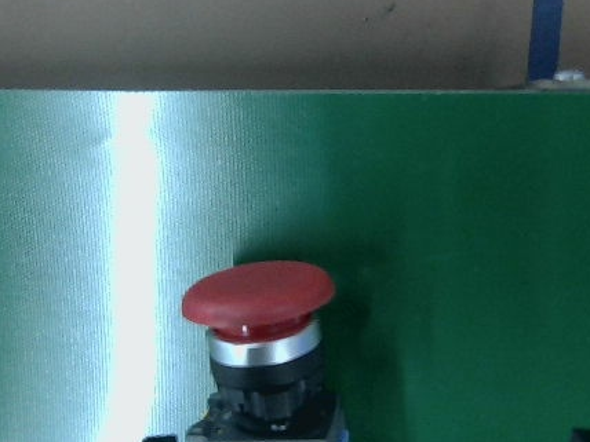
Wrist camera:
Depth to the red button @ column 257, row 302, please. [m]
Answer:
roughly 0.153 metres
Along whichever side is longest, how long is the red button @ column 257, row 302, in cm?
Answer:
roughly 3.8 centimetres
